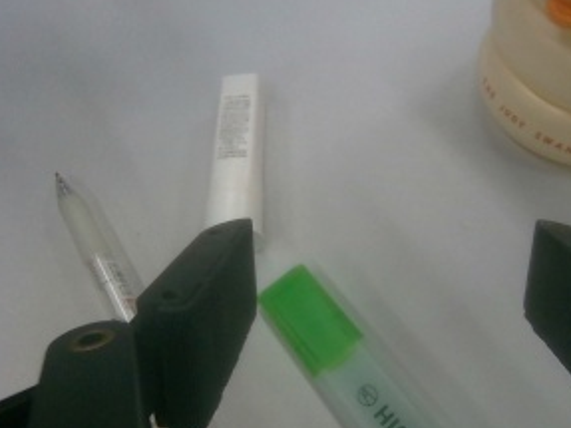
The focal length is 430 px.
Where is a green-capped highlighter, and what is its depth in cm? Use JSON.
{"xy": [384, 421], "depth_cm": 14.5}
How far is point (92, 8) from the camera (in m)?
0.271
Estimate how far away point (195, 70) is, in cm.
24.2
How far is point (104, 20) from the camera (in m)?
0.266
